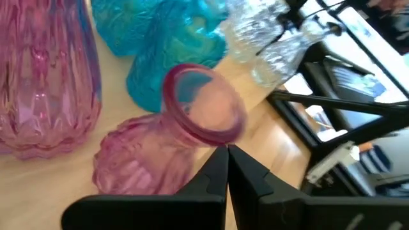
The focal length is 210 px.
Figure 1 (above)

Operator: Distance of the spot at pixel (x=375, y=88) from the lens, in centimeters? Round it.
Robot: About 108 cm.
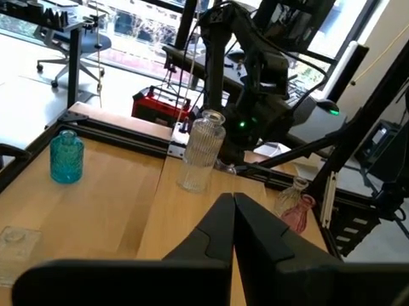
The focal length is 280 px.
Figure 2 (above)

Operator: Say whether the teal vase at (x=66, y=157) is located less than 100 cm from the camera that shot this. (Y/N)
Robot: Y
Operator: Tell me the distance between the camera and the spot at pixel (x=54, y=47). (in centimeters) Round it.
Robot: Depth: 257 cm.
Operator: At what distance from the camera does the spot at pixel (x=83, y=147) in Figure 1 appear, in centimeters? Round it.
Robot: Depth: 15 cm.
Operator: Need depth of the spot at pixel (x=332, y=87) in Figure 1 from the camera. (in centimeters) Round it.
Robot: About 81 cm from the camera.
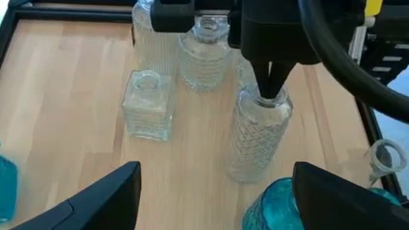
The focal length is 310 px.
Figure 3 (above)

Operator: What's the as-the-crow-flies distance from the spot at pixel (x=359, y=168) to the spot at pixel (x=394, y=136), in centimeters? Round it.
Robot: Approximately 123 cm.
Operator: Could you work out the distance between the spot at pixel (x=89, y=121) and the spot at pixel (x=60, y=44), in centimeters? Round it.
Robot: Best guess: 20 cm.
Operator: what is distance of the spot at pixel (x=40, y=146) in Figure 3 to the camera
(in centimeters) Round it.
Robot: 52 cm.
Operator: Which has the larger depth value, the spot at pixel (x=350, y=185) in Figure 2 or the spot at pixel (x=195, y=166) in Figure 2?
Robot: The spot at pixel (x=350, y=185) in Figure 2 sits farther back.
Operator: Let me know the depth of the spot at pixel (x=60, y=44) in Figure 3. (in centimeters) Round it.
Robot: I'd estimate 63 cm.
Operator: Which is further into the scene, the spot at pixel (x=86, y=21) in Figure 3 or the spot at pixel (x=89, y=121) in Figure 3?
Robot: Probably the spot at pixel (x=86, y=21) in Figure 3.
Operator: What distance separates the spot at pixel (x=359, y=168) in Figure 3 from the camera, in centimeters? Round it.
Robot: It's roughly 56 cm from the lens.
